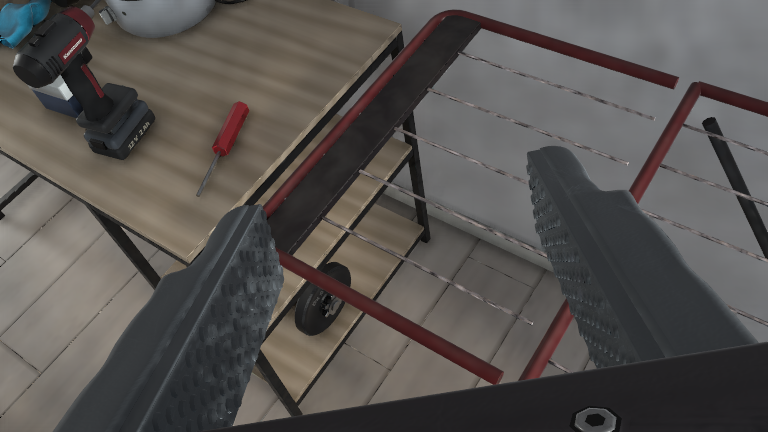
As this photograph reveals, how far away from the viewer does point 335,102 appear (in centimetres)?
116.1

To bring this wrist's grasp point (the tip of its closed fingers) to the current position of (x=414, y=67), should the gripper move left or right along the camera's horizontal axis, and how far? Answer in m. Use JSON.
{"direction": "right", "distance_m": 0.035}

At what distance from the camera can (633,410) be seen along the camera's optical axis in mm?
66

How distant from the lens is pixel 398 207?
73.91 inches

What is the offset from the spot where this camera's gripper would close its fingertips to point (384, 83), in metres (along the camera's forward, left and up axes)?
(0.687, 0.004, 0.169)

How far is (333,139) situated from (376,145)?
5.5 centimetres

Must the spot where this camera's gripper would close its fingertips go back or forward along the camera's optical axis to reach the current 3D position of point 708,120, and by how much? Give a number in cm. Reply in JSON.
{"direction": "forward", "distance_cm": 62.1}

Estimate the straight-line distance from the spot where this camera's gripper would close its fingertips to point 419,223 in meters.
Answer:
1.551

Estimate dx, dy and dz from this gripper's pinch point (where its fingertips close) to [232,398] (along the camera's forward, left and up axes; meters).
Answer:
(-0.047, 0.035, -0.036)

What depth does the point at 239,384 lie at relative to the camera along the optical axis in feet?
0.467

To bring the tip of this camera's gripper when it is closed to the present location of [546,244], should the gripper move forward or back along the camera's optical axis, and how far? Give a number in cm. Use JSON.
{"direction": "back", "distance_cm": 2.1}

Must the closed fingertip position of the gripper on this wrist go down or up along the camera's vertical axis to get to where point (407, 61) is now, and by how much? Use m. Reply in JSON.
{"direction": "up", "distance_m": 0.201}

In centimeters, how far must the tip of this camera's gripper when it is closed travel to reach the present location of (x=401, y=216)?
157.2

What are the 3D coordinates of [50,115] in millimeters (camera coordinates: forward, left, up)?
(1219, 593, 179)

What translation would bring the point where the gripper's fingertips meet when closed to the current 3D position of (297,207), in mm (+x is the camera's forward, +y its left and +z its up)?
(587, 102, 10)

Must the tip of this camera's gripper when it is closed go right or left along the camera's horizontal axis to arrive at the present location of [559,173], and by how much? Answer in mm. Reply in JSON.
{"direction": "right", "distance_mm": 36}

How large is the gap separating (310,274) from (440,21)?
41.8 cm

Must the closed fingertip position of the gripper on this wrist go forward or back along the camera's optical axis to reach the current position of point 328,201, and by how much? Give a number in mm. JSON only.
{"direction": "forward", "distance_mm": 586}

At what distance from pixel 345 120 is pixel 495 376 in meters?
0.370

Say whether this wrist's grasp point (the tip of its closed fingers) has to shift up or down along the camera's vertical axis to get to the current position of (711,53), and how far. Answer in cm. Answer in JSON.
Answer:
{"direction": "up", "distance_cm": 23.9}
